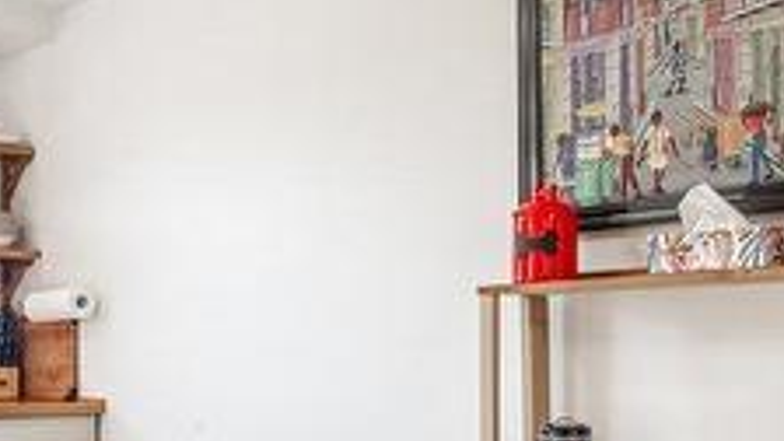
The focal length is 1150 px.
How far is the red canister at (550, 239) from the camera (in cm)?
240.4
